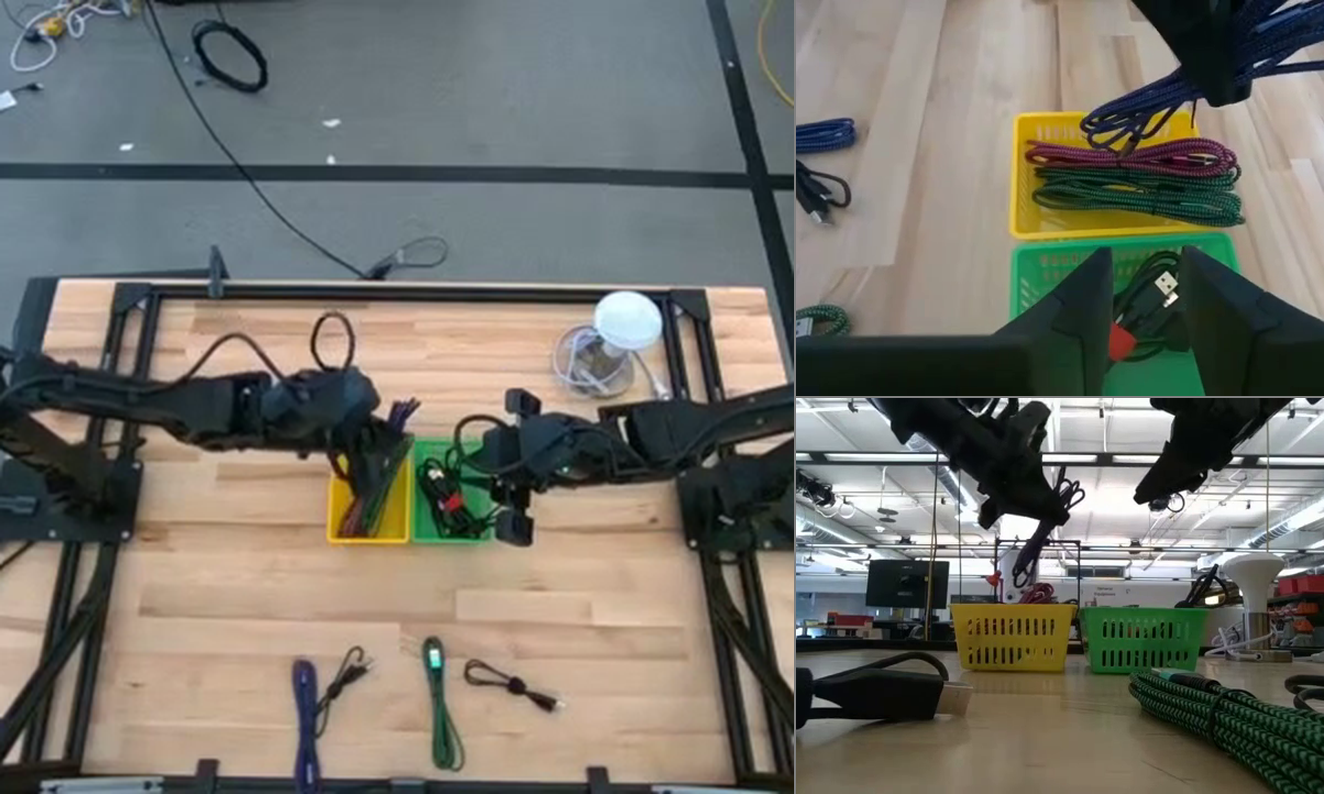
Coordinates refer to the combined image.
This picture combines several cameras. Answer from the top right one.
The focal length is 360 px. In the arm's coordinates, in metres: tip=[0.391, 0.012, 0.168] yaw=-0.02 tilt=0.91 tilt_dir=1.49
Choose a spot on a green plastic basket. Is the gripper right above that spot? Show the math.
Green plastic basket: pixel (1032, 276)
Spot straight below the gripper: (1109, 351)
Error right in the picture ≈ -0.057 m
Error up in the picture ≈ 0.043 m
Picture right, in the arm's axes = (cos(yaw), sin(yaw)) = (cos(-0.02), sin(-0.02)) = (1.000, -0.020)
Picture up, in the arm's axes = (-sin(yaw), cos(yaw)) = (0.020, 1.000)
Move = error right × picture right + error up × picture up = -0.057 × (1.000, -0.020) + 0.043 × (0.020, 1.000) = (-0.056, 0.044) m
New position = tip + move = (0.391, 0.012) + (-0.056, 0.044) = (0.335, 0.056) m
Length of the move = √((-0.056)² + 0.044²) = 0.071 m
Lined up (within 0.02 m)? 0.071 ≥ 0.02, so no
